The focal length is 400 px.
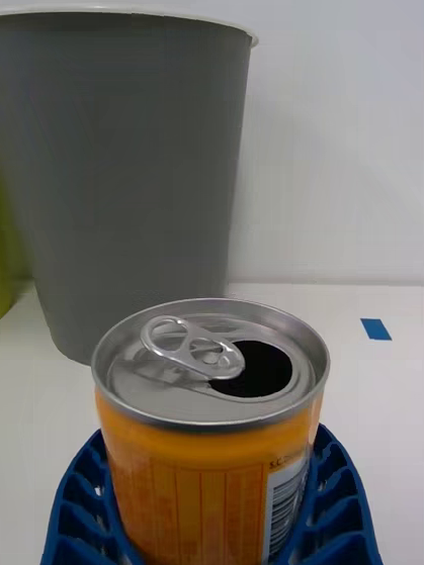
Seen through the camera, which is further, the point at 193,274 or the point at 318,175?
the point at 318,175

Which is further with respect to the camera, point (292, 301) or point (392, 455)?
point (292, 301)

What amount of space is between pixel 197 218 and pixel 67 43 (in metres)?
0.13

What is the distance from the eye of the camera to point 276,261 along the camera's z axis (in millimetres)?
459

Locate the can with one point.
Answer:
(209, 447)

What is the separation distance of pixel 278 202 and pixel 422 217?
15.5 cm

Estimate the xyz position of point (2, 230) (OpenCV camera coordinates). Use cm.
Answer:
(-20.6, -5.1, 38.9)

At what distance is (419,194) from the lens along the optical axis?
41.9 centimetres

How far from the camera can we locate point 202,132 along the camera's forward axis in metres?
0.25

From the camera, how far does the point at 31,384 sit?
29.2 centimetres

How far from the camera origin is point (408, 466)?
21.8cm

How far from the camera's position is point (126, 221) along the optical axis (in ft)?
0.84

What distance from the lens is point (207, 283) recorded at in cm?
31.9

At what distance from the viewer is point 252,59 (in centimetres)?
37.7

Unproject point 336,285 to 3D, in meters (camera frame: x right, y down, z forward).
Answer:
(0.142, 0.004, 0.456)

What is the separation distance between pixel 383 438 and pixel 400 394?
0.05m

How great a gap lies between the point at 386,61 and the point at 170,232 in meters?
0.27

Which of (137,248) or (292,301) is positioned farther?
(292,301)
